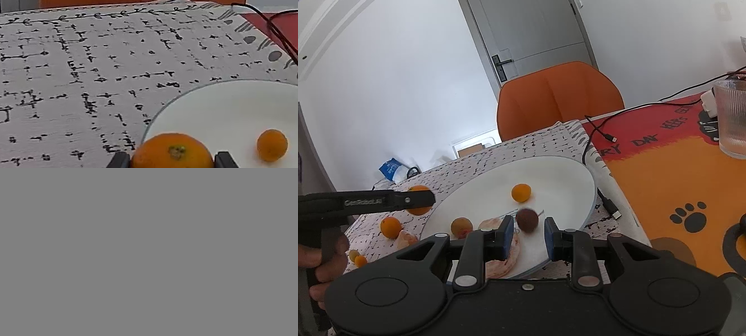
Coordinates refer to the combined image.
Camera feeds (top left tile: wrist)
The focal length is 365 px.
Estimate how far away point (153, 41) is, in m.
0.401
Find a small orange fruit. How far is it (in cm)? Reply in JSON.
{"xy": [272, 146], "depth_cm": 25.1}
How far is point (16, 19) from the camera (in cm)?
41.4
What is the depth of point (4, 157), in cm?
22.9
